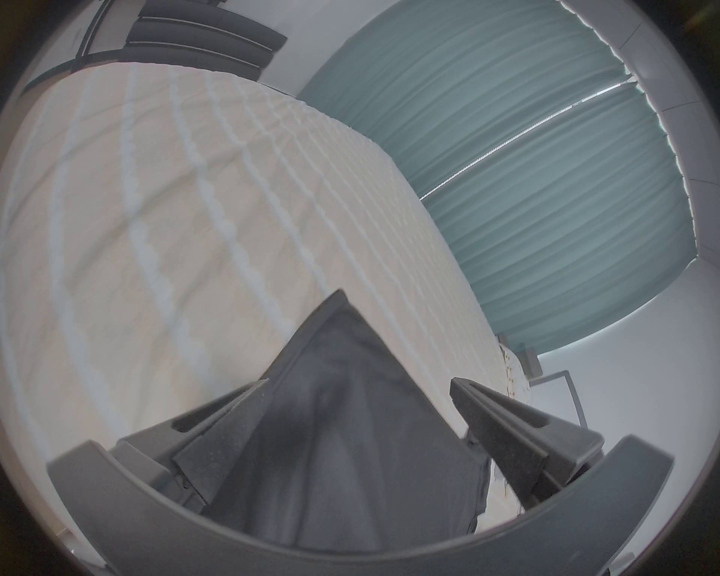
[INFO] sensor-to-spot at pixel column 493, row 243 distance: 124.4 centimeters
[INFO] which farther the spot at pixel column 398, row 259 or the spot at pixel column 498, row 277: the spot at pixel column 498, row 277
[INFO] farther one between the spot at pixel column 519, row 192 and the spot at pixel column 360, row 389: the spot at pixel column 519, row 192
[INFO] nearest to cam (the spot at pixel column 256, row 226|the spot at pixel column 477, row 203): the spot at pixel column 256, row 226
